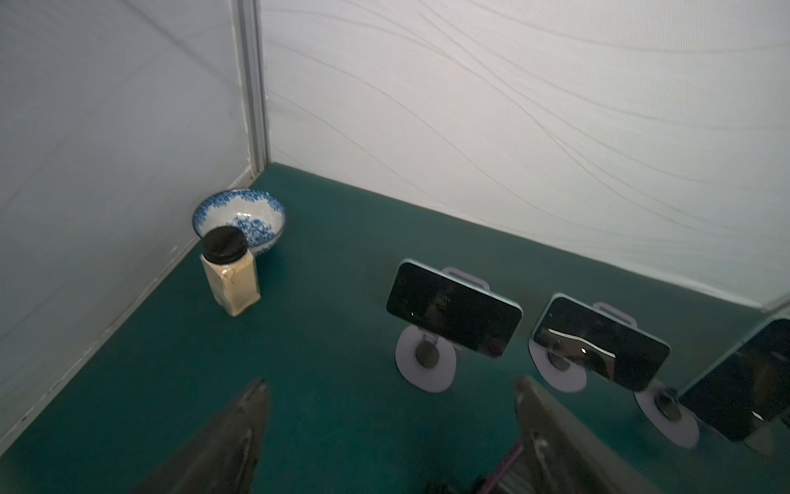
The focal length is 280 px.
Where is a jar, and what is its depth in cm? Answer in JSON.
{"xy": [228, 261], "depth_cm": 29.7}
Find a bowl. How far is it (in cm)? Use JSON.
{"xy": [248, 210], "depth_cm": 44.3}
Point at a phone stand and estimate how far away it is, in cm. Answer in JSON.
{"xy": [426, 359], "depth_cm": 36.7}
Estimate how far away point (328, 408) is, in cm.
31.0
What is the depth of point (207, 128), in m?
0.438
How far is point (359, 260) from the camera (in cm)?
46.8
